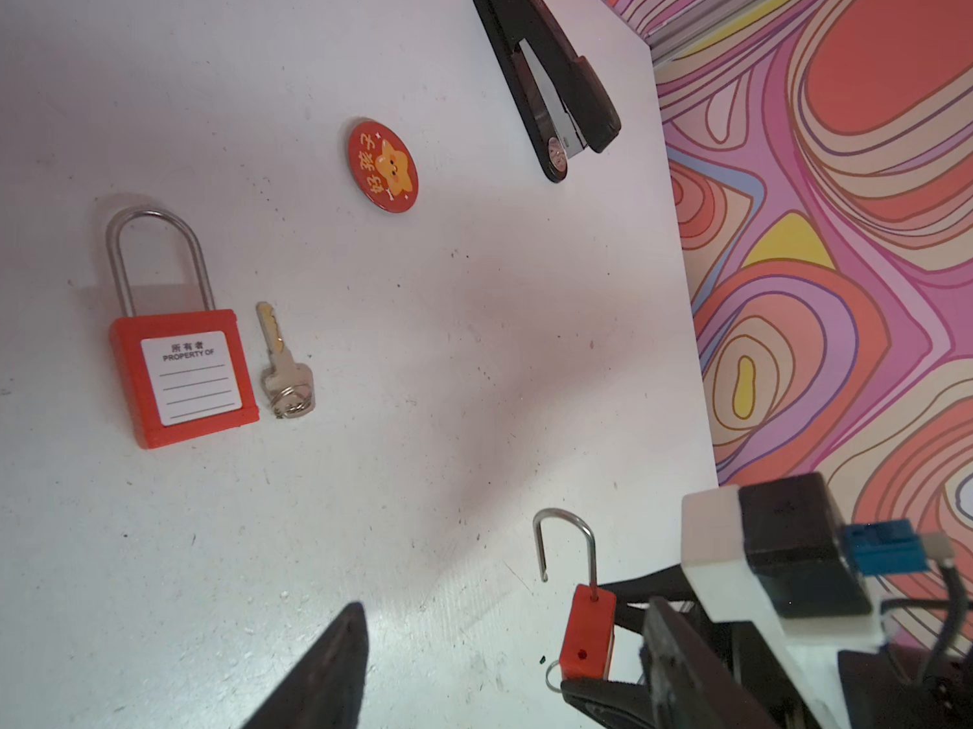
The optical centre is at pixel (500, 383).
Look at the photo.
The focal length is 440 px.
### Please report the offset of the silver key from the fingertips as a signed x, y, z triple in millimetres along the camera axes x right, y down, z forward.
-104, -52, 116

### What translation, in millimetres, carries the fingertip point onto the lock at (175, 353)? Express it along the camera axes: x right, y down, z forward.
-124, -61, 70

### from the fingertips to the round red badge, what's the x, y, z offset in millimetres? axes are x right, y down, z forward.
-72, -168, 165

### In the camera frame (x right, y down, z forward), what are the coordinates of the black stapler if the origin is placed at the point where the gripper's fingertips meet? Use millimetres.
47, -272, 269

